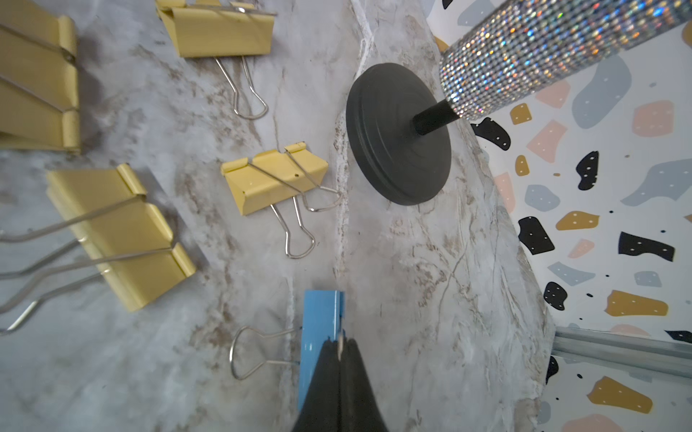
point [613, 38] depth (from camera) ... 3.2 inches
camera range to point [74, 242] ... 3.7 inches
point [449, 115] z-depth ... 6.6 inches
